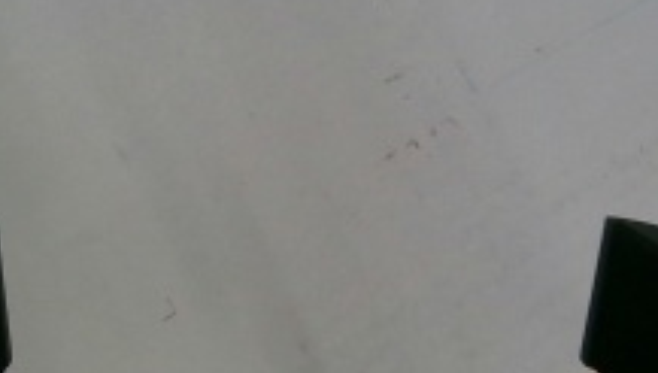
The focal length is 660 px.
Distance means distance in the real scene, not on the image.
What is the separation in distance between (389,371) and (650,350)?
181 millimetres

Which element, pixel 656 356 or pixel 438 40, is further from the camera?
pixel 438 40

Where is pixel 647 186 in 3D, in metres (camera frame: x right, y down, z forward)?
(0.129, 0.000, 0.292)

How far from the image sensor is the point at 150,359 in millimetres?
246

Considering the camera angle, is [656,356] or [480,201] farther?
[480,201]

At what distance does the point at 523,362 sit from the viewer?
0.905 ft

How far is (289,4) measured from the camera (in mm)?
267

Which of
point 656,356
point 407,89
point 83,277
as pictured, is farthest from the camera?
point 407,89

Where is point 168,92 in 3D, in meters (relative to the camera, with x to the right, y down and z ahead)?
(-0.063, -0.037, 0.255)

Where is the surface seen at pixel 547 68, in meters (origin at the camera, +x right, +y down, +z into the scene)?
(0.088, -0.048, 0.287)

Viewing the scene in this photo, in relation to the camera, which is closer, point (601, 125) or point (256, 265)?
point (256, 265)

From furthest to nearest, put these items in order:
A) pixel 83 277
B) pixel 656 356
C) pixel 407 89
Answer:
1. pixel 407 89
2. pixel 83 277
3. pixel 656 356

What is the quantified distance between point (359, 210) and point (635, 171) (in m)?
0.117

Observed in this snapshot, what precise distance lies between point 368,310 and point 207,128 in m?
0.096

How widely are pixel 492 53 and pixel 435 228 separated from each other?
0.249 ft

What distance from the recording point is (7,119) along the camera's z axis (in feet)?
0.794

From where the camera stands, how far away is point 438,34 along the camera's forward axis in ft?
0.913

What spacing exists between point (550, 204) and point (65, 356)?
7.98 inches

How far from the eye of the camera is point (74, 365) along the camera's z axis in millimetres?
240

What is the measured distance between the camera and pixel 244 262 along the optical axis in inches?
10.08

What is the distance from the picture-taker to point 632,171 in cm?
29.1

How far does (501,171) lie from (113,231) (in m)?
0.157

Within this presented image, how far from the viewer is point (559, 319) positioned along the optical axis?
0.280 metres
